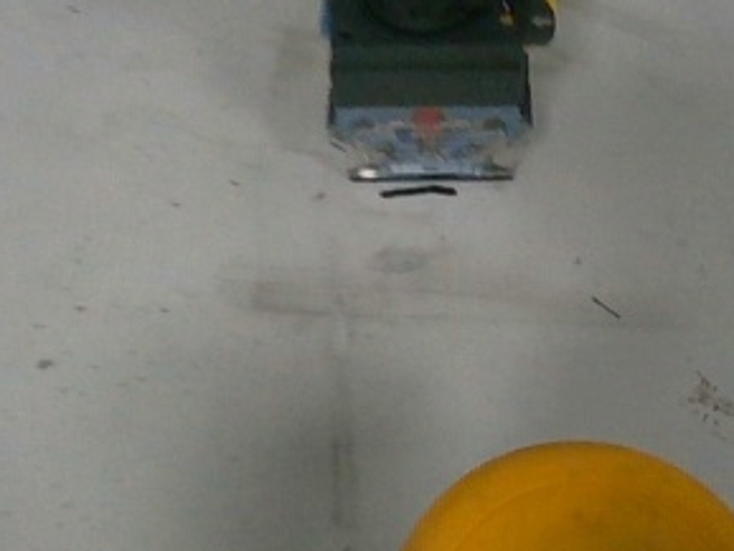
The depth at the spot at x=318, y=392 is 18.0 centimetres.
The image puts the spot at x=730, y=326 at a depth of 17.9 centimetres.
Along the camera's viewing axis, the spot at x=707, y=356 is 17.7 centimetres out.
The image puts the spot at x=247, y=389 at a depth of 18.2 centimetres.
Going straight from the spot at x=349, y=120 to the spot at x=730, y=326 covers 7.7 centimetres.
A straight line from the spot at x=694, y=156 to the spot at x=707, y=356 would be 4.1 centimetres long.
